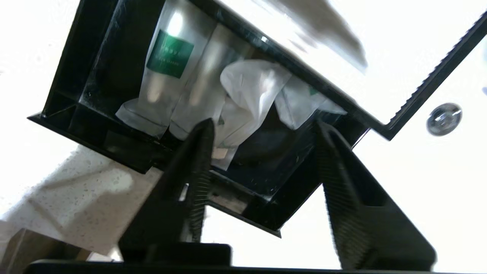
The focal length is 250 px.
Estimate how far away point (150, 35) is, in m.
0.18
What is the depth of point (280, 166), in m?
0.23
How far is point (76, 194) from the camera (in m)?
0.25
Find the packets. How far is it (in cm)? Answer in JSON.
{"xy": [167, 72], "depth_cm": 18.0}
